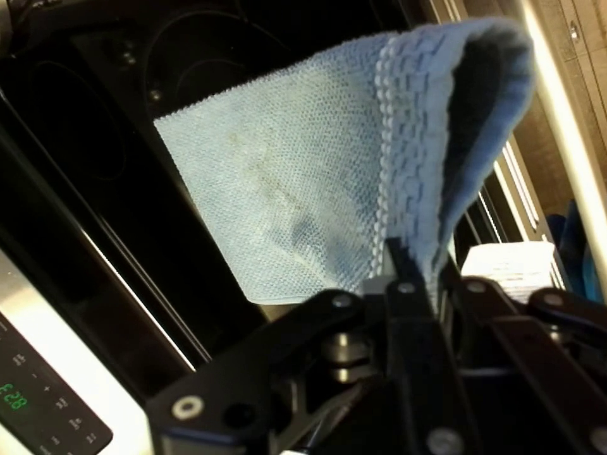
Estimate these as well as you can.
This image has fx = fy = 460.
Which sits closer to the camera, the surface at (16,367) or the surface at (241,385), in this frame?
The surface at (241,385) is in front.
Is the surface at (406,291) further back in the scene than the surface at (200,32)?
No
Is the surface at (277,38) more distant from the camera than 60 cm?
No
Tell me the distance from the viewpoint to the surface at (119,57). [cm] Round it.
48 cm from the camera.
Let me know whether the surface at (407,269) is farther from the camera than 30 cm.
No
Now find how far the surface at (119,57) is from the surface at (277,38). [cm] Round it.
They're about 20 cm apart.
How distant is the surface at (407,269) from the surface at (241,385) in cm? Round it.
7 cm
